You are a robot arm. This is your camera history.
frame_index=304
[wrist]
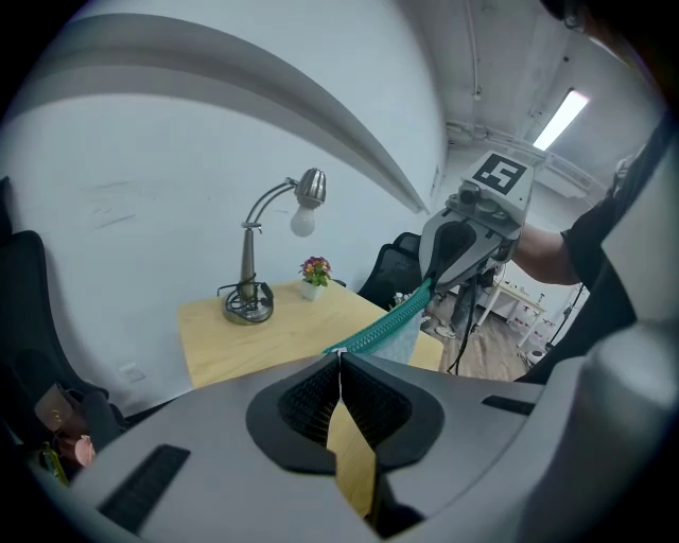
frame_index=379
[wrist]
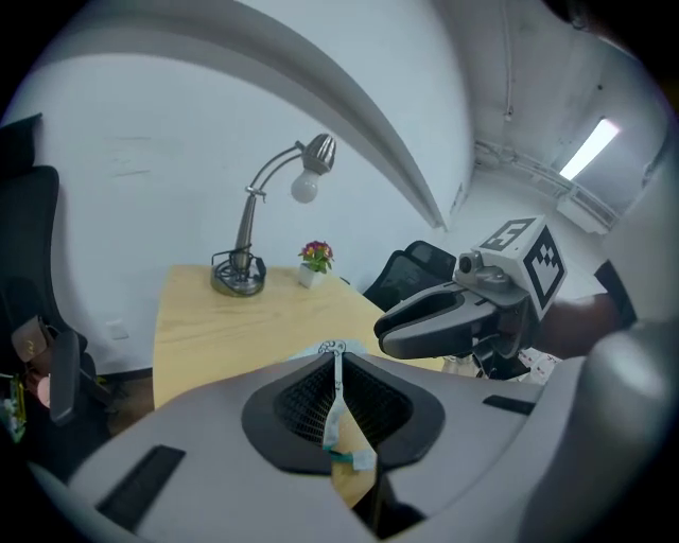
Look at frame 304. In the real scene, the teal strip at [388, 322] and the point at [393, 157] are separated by 121.1 centimetres, point to point.
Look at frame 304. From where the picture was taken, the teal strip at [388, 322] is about 13.7 centimetres away.
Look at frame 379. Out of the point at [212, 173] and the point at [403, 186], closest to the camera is the point at [212, 173].
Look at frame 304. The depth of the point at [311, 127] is 57.8 centimetres.
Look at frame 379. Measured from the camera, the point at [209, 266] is 42.3 centimetres away.
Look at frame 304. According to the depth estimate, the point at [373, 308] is 61.3 centimetres from the camera.
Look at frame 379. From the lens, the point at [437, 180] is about 128.5 centimetres away.
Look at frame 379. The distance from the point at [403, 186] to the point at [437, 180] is 44.9 centimetres.
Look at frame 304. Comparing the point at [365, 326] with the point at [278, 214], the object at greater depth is the point at [278, 214].
